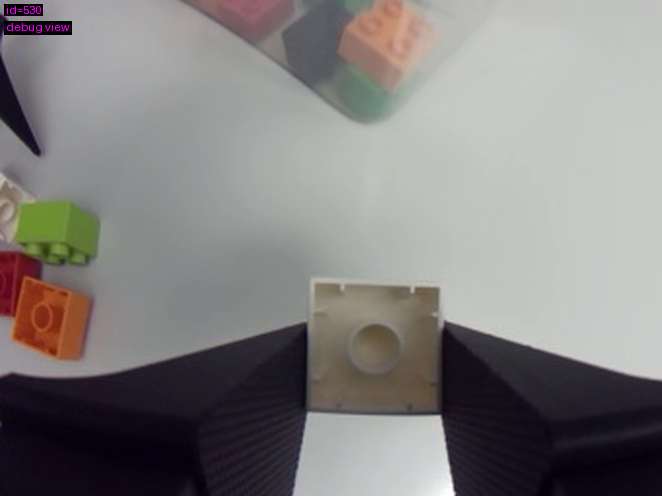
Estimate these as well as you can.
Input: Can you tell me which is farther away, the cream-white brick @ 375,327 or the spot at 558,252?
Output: the spot at 558,252
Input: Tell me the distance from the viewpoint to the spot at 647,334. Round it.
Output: ~18 cm
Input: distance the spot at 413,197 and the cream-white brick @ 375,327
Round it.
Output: ~12 cm
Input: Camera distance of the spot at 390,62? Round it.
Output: ~16 cm
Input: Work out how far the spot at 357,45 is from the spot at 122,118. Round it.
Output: ~14 cm
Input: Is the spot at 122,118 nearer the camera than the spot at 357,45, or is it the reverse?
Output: the spot at 357,45
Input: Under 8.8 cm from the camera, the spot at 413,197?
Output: nope
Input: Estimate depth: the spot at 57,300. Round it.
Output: ~17 cm
